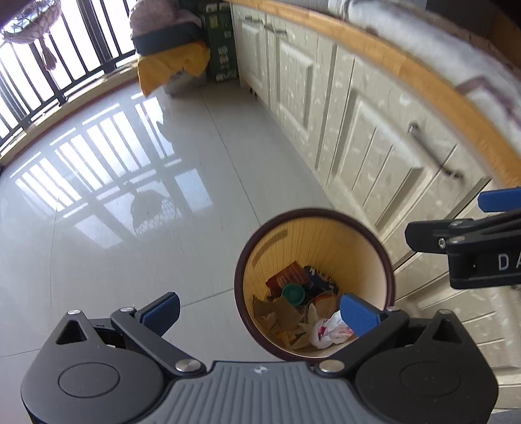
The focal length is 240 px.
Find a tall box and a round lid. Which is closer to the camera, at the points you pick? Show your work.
Tall box: at (220, 41), depth ≈ 86.2 cm
Round lid: at (293, 293), depth ≈ 51.4 cm
Compare the depths: 51.4 < 86.2
Closer: round lid
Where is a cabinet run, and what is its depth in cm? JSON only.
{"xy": [358, 131], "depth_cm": 40.9}
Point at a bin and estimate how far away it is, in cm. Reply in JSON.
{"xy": [315, 283], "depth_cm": 53.3}
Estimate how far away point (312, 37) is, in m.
0.374
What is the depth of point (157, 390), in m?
0.048
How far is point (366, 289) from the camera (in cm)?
40.6
